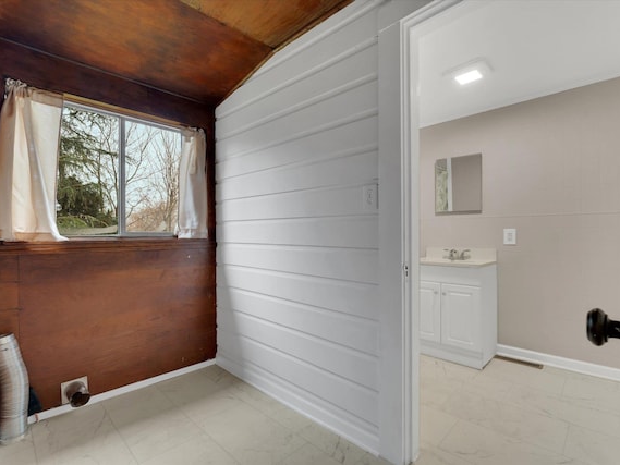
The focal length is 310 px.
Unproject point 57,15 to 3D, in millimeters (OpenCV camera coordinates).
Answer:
(-1399, -1200, 1725)

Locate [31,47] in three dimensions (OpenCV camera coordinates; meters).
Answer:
(-1.71, -1.13, 1.91)

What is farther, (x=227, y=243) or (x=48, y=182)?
(x=227, y=243)

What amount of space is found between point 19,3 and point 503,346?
4186mm

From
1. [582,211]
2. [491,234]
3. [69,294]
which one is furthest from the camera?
[491,234]

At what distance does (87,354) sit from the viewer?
2.12 metres

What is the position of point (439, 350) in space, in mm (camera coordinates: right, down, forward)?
(1171, 1062, 2792)

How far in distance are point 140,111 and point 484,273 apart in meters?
3.05

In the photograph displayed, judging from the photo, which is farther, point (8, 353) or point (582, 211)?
point (582, 211)

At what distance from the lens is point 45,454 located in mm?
1650

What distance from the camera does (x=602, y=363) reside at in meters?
2.40

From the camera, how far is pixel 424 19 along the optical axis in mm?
1434

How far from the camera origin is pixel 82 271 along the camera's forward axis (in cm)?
211

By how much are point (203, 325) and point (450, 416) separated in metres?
1.99

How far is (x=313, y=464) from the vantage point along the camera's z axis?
1.55 metres

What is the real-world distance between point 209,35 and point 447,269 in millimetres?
2553

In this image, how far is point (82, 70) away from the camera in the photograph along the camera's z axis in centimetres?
210

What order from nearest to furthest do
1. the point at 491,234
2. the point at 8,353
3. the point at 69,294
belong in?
the point at 8,353 → the point at 69,294 → the point at 491,234

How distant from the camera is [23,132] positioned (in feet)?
5.99

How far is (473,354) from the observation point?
259 centimetres

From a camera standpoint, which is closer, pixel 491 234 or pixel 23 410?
pixel 23 410

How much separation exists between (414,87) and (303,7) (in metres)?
0.84

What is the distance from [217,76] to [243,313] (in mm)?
1846
